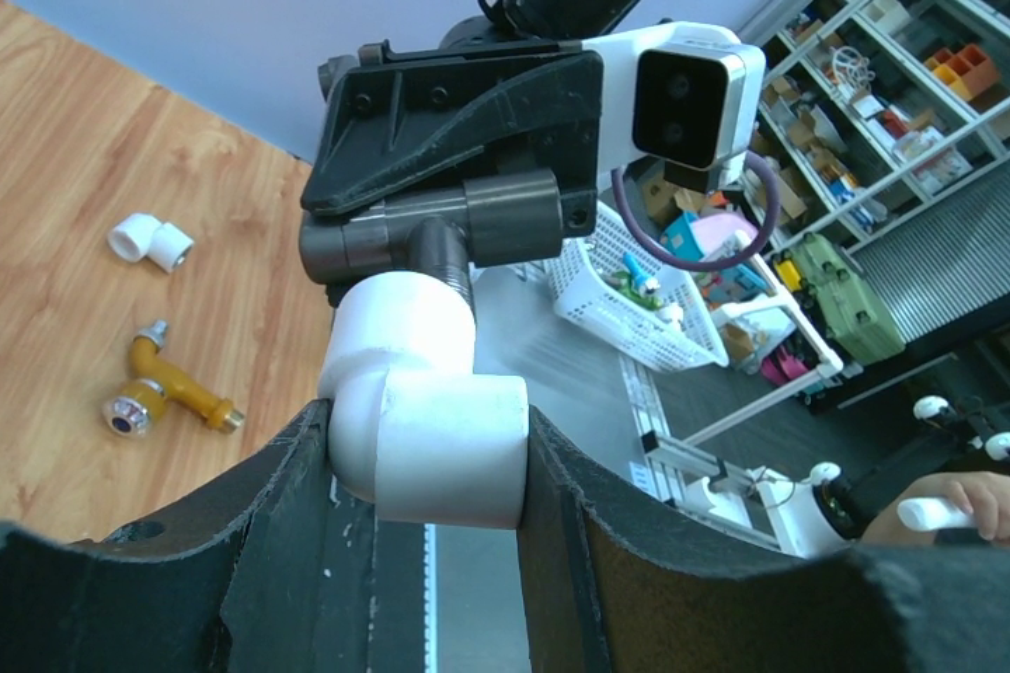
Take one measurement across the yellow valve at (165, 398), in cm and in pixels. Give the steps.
True size: about 6.6 cm
Edge pixels: (123, 433), (190, 378)
Apparent size = sqrt((190 - 123)^2 + (433 - 378)^2) = 87 px
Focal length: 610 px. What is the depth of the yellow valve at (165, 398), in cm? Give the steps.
Depth = focal length * true size / apparent size = 610 * 6.6 / 87 = 46.3 cm
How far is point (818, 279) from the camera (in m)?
3.952
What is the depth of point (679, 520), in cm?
8.1
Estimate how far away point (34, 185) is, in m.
0.532
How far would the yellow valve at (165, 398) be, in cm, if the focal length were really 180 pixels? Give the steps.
Depth = focal length * true size / apparent size = 180 * 6.6 / 87 = 13.7 cm
